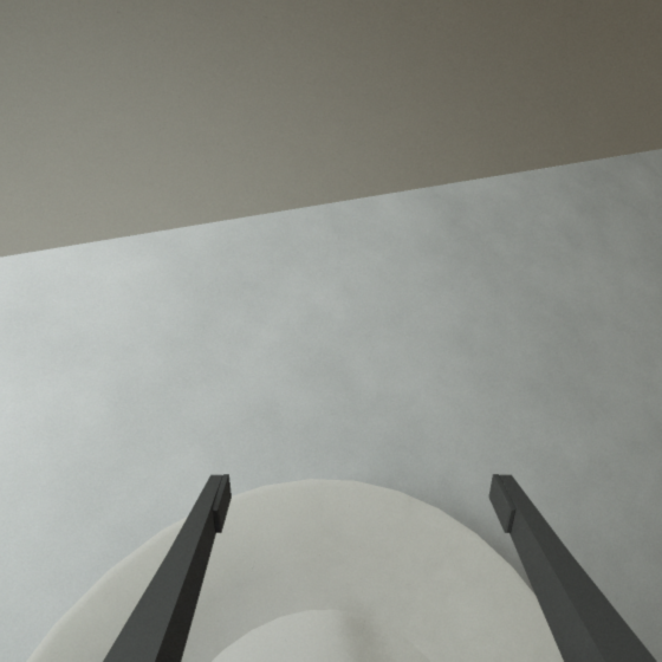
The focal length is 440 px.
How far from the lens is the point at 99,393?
213mm

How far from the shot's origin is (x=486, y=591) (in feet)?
0.671

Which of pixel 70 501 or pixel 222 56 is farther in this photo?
pixel 222 56

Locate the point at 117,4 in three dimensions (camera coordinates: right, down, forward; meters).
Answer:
(-0.761, -1.165, 1.570)

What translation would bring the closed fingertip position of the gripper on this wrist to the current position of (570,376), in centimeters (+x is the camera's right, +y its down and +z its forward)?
(15.3, -2.2, 15.0)

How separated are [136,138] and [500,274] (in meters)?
1.341

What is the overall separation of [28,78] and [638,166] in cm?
160.3

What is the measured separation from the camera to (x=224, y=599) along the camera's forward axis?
0.182 m

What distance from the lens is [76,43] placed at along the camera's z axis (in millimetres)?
1431

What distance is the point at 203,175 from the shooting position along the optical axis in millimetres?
1336

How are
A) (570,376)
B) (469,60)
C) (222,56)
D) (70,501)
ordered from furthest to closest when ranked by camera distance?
(469,60)
(222,56)
(570,376)
(70,501)

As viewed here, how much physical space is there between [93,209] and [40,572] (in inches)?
47.52

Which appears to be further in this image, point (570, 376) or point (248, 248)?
point (570, 376)

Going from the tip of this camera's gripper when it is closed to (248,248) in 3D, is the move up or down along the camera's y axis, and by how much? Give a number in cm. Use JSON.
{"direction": "up", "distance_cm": 10.4}

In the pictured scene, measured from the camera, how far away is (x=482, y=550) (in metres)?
0.207

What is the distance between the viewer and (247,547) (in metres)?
0.188

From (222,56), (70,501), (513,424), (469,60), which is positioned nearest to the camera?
(70,501)

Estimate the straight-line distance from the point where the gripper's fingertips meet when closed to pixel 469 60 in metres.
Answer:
2.428

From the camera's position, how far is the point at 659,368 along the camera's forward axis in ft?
1.077

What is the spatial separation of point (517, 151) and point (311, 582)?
2032 millimetres

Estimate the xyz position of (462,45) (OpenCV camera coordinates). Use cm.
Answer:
(63.6, -137.7, 212.4)

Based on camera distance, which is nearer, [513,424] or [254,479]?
[254,479]

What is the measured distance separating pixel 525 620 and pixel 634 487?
12.9cm

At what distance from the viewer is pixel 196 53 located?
5.150ft

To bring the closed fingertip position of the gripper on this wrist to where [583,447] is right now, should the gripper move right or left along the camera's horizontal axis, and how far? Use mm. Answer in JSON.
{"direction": "right", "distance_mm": 149}

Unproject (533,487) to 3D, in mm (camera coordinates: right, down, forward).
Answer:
(118, 91, 255)

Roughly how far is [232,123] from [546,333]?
1.430 meters
